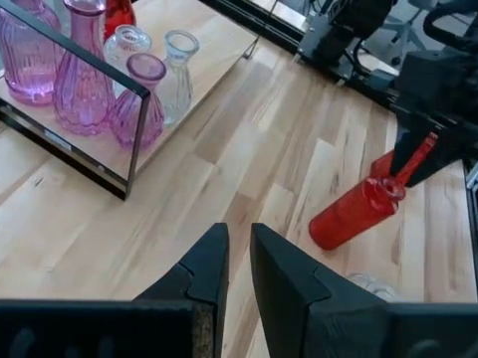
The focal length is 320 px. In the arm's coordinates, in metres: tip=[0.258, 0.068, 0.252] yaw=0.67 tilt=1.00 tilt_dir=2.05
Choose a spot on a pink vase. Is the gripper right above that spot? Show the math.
Pink vase: pixel (145, 66)
Where the gripper would land: (147, 350)
Offset right in the picture: about -0.048 m
Offset up in the picture: about 0.217 m
Picture right, in the arm's axes = (cos(yaw), sin(yaw)) = (cos(0.67), sin(0.67)) = (0.784, 0.621)
Picture up, in the arm's axes = (-sin(yaw), cos(yaw)) = (-0.621, 0.784)
Move = offset right * picture right + offset up * picture up = -0.048 * (0.784, 0.621) + 0.217 * (-0.621, 0.784) = (-0.172, 0.140) m
Target = tip + move = (0.258, 0.068) + (-0.172, 0.140) = (0.086, 0.208) m
Distance to move = sqrt((-0.172)^2 + 0.140^2) = 0.222 m
Lined up (within 0.02 m)? 0.222 >= 0.02, so no
